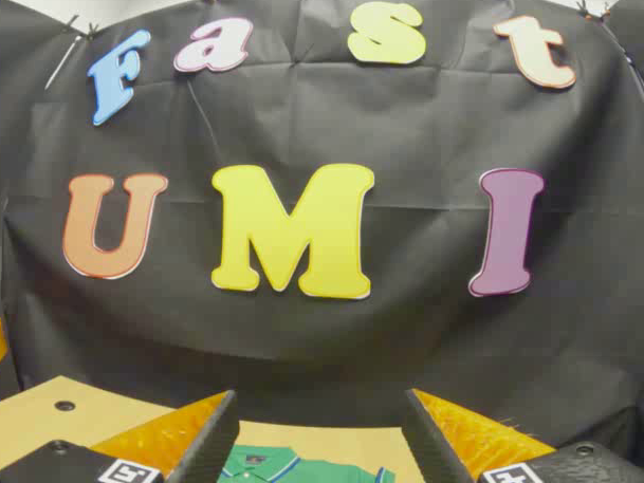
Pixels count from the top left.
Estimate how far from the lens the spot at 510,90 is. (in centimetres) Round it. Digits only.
70
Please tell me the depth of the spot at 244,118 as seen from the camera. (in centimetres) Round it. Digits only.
74
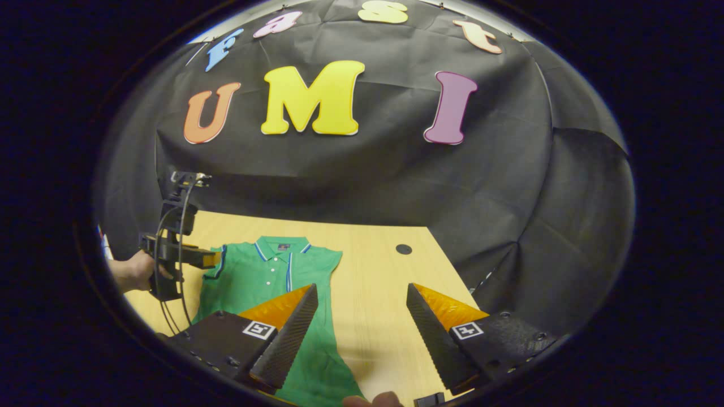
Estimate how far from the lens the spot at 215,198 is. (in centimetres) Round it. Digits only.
60
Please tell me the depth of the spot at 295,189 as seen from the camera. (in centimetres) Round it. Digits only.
62
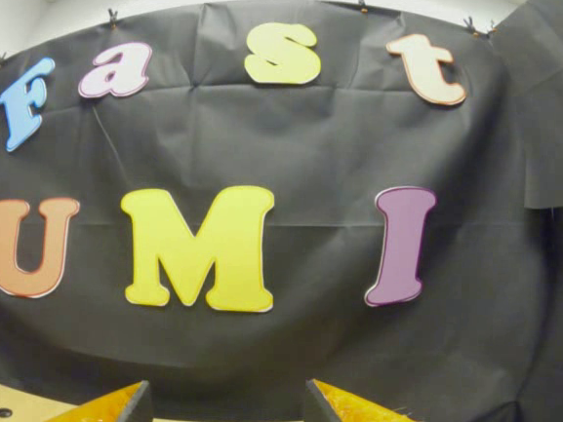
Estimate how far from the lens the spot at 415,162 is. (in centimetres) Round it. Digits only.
75
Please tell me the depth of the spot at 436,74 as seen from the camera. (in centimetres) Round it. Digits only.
81
